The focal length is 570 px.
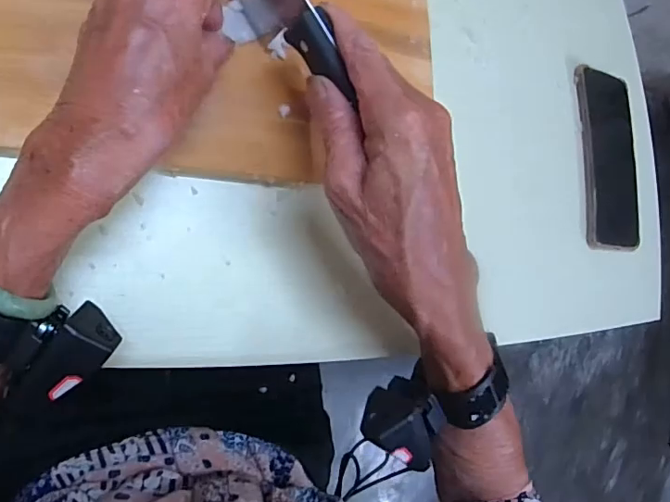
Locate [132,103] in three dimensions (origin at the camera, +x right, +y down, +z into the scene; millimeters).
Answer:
(-86, -65, 231)

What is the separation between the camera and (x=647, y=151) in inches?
21.42

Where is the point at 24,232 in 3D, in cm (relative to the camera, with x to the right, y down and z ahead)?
(-13.5, -0.7, 22.3)

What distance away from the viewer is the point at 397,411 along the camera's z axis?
0.328 metres

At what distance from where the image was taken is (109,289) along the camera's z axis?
317mm

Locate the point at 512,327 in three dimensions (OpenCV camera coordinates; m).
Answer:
(0.148, 0.061, 0.449)

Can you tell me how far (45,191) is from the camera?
8.85 inches

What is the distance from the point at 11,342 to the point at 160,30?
0.561 ft

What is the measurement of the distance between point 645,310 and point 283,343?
1.306 feet

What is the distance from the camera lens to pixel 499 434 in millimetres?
365

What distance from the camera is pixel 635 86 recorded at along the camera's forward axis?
546mm

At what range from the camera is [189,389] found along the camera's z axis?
504 mm

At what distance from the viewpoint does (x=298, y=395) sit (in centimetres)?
58.3

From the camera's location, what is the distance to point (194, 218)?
342mm
